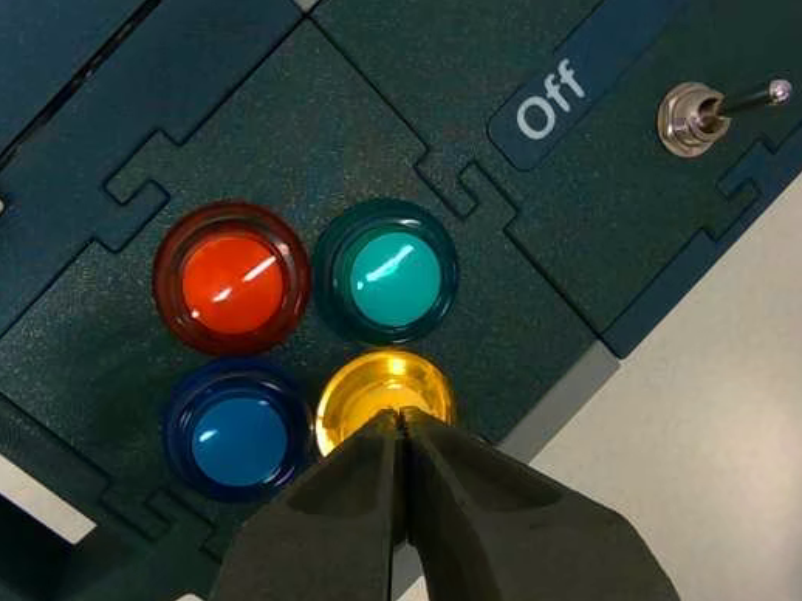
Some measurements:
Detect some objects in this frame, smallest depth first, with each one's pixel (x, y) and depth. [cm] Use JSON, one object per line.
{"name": "red push button", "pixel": [229, 278], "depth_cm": 13.3}
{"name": "green push button", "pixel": [395, 278], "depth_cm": 14.0}
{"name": "blue push button", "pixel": [240, 442], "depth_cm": 14.1}
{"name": "yellow push button", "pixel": [372, 383], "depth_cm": 14.8}
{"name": "metal toggle switch", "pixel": [692, 116], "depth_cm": 15.2}

